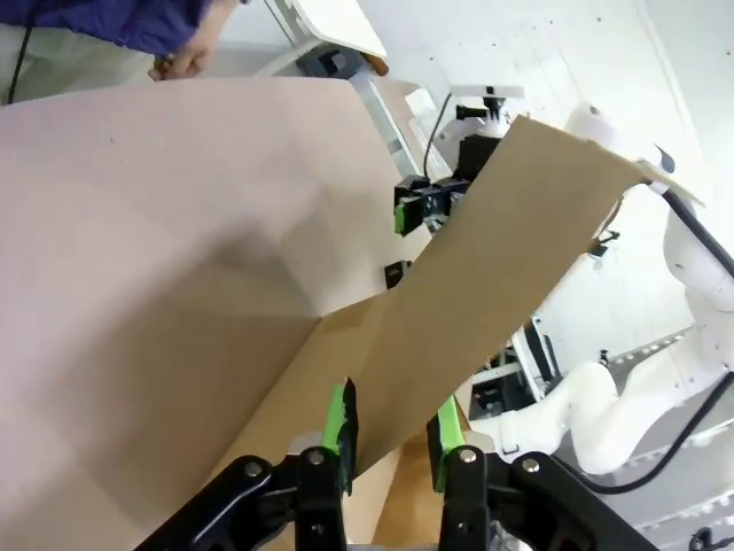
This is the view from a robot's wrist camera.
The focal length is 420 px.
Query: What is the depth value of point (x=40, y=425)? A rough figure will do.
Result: 15 cm.
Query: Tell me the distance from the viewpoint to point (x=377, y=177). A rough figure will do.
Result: 67 cm.
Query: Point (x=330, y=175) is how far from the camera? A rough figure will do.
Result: 52 cm.
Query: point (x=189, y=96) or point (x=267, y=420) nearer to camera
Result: Point (x=267, y=420).
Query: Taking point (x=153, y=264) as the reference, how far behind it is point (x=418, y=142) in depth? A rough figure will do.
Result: 148 cm.
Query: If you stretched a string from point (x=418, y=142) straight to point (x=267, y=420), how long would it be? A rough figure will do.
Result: 165 cm.
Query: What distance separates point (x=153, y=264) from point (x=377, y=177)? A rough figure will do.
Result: 48 cm.
